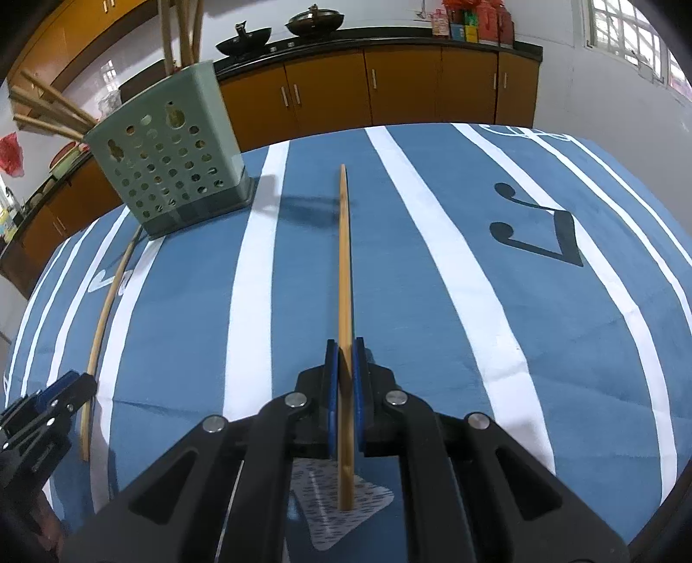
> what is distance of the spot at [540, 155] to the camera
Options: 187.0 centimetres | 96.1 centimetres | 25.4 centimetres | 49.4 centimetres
25.4 centimetres
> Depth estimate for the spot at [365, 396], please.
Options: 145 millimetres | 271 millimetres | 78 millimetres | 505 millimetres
78 millimetres
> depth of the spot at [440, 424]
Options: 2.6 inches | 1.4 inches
2.6 inches
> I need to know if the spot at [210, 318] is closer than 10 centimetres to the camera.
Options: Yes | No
No
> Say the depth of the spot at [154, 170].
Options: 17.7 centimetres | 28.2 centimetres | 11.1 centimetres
17.7 centimetres
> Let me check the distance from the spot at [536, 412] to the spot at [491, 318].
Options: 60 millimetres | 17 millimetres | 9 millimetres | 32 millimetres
60 millimetres
